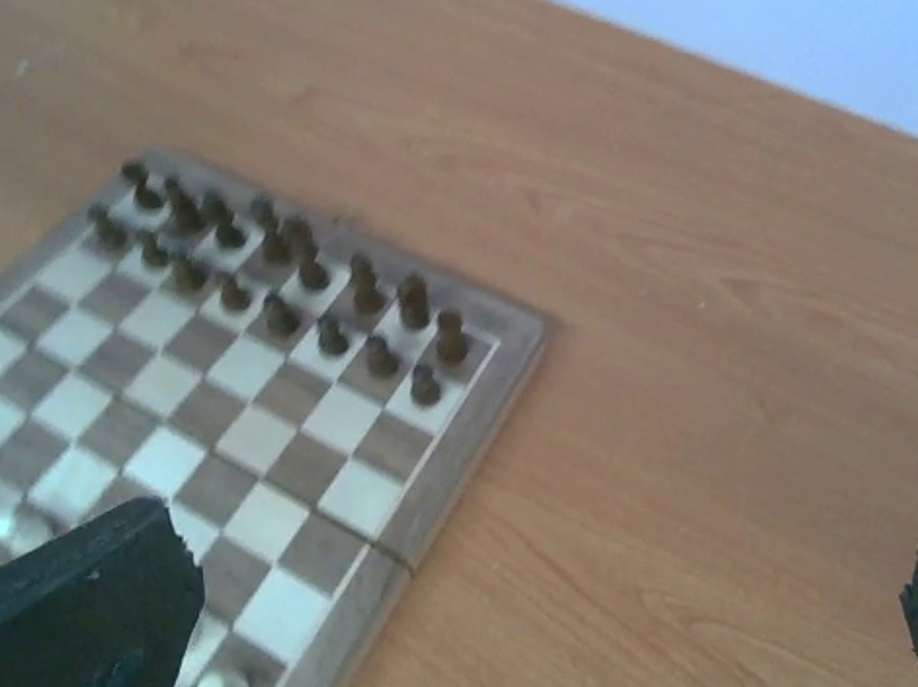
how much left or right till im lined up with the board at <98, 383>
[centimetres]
Left: 23.2 centimetres
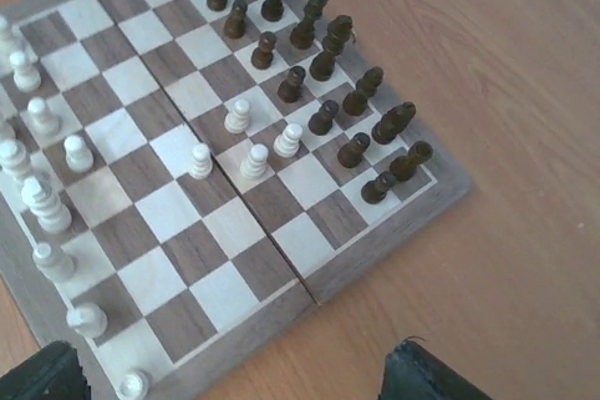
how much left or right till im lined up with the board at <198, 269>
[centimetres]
Left: 2.2 centimetres
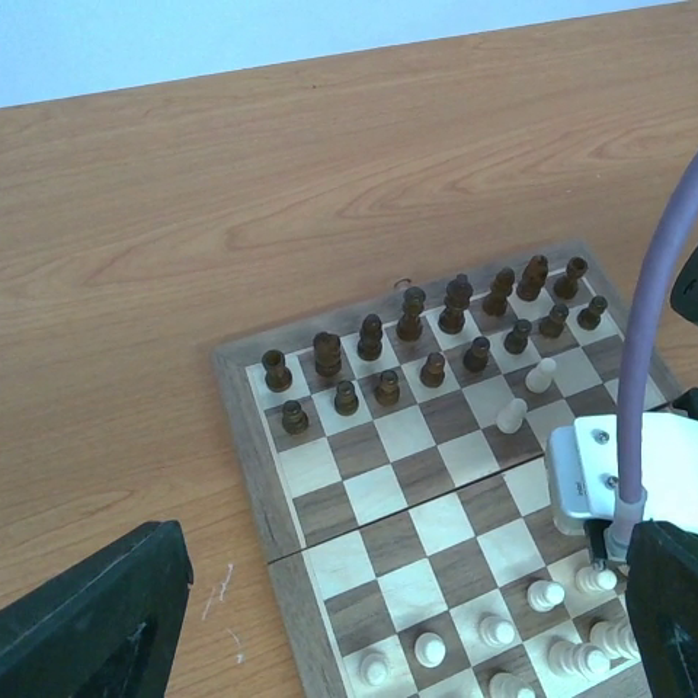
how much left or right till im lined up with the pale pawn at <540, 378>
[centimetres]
Right: 8.4 centimetres
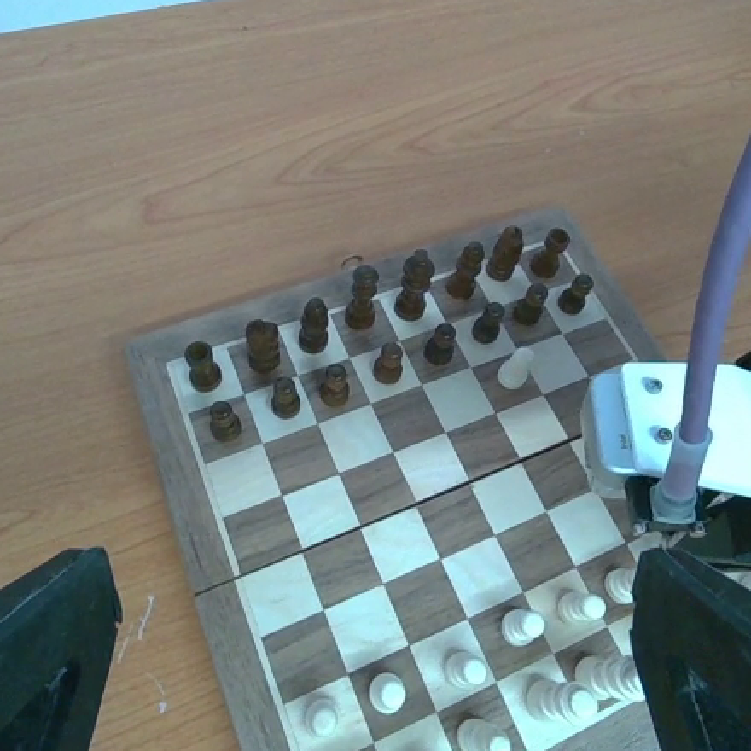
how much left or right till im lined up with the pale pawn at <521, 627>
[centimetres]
Right: 6.8 centimetres
